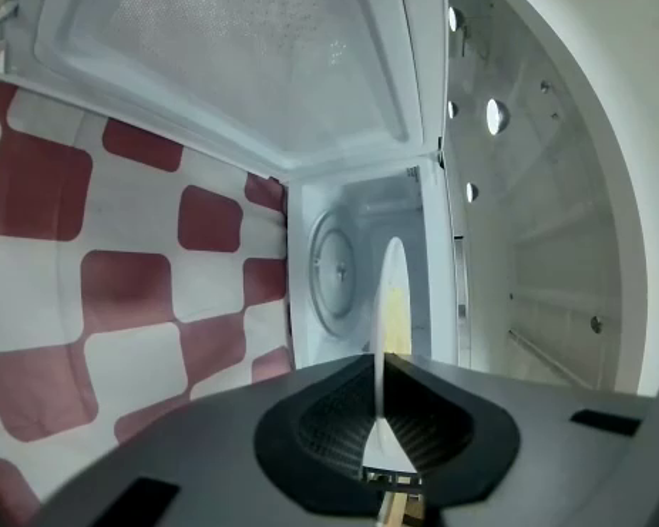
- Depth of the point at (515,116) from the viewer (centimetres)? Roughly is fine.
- 280 centimetres
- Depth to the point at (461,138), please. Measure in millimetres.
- 4881 millimetres
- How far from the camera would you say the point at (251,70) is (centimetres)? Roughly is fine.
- 12 centimetres
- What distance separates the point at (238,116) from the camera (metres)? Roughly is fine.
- 0.17 metres
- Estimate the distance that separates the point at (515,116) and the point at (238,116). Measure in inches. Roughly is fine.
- 218 inches
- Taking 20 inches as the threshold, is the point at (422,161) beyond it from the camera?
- No
